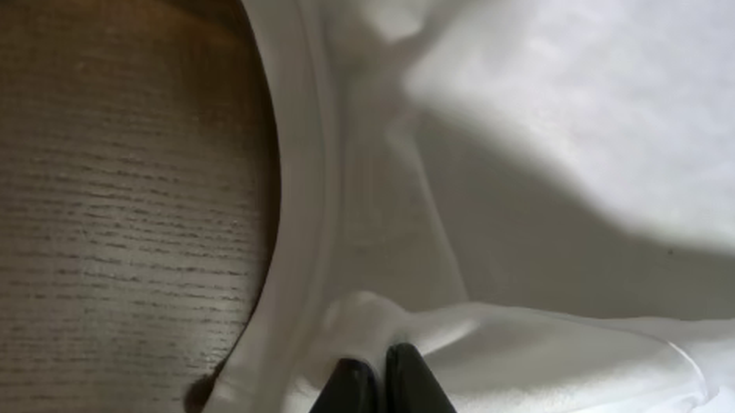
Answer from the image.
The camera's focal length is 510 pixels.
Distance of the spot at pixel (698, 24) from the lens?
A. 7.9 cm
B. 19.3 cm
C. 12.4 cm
B.
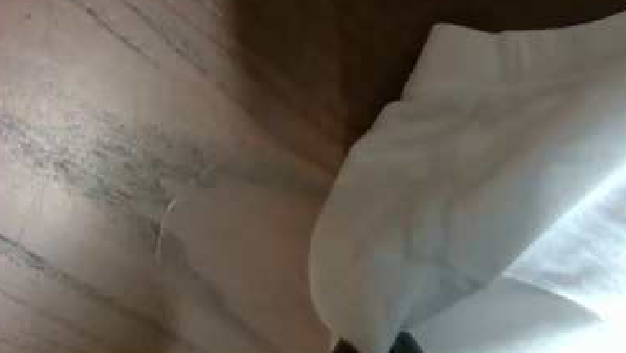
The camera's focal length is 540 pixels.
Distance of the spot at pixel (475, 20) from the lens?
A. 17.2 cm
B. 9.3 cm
A.
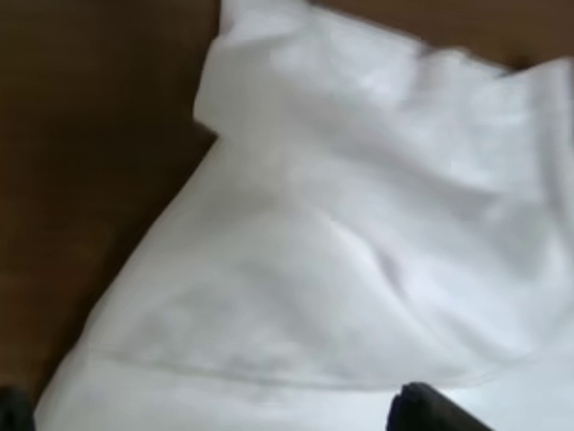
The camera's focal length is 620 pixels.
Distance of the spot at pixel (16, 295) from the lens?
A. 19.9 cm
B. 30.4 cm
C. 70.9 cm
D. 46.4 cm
A.
